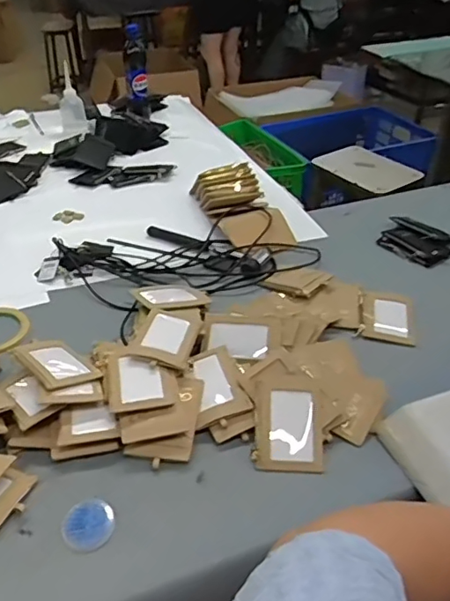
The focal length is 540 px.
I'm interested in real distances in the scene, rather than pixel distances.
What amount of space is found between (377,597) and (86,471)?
1.289 feet

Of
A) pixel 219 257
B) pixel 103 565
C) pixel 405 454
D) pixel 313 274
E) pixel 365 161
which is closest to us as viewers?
pixel 103 565

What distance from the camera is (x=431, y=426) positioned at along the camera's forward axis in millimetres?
605

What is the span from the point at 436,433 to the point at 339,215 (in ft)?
2.054

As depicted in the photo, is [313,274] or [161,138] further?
[161,138]

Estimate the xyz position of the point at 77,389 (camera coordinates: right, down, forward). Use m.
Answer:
(-0.172, 0.103, 0.623)

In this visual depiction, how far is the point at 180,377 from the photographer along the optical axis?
668 mm

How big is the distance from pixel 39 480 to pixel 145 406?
0.136m

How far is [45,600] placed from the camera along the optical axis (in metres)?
0.488

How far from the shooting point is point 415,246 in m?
0.956

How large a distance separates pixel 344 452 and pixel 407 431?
74 millimetres

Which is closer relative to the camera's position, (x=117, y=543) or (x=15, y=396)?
(x=117, y=543)

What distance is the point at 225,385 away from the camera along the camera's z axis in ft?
2.131

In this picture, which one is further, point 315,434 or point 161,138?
point 161,138

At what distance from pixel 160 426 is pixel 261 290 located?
315 mm

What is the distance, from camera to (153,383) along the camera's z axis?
2.079ft

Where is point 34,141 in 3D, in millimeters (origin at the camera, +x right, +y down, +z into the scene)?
(-460, -384, 1292)

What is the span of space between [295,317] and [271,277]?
134mm

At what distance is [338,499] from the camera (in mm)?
581

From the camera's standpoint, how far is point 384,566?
301 mm

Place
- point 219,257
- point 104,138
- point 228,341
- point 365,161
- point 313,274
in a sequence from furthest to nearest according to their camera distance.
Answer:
point 365,161
point 104,138
point 219,257
point 313,274
point 228,341

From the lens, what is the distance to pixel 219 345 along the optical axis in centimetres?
74.0

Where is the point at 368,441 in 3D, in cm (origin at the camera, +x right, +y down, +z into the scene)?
(16.6, 16.2, 62.5)
